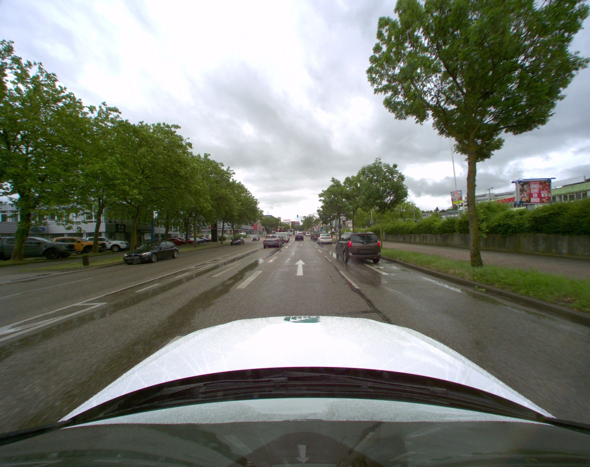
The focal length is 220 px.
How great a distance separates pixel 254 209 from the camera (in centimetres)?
4199

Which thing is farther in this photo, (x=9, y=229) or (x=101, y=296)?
(x=9, y=229)

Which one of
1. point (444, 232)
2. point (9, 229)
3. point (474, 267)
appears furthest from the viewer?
point (9, 229)

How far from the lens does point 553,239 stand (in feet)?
33.1

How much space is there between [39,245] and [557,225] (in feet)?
108

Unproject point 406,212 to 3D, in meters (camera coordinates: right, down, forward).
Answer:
(35.00, -6.44, 72.06)

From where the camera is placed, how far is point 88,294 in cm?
630

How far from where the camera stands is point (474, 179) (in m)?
7.04

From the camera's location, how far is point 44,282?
880 cm

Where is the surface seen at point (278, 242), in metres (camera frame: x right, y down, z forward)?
(-2.40, 1.17, 25.39)

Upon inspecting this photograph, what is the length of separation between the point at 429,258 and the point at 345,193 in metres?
15.0

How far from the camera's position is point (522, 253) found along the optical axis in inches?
433

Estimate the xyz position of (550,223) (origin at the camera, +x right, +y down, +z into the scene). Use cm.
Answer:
(1132, -38, 994)

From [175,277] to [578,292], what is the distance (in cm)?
1085

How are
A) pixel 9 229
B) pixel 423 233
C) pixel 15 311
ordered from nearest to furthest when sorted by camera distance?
pixel 15 311
pixel 423 233
pixel 9 229

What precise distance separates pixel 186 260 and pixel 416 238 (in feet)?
68.1

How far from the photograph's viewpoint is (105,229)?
1200 inches

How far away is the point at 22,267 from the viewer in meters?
14.0

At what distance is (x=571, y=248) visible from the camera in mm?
9391

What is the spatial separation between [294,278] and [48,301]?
21.5 ft

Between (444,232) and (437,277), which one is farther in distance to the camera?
(444,232)

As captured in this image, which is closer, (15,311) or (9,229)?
(15,311)

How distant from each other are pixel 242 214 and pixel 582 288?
44.2m
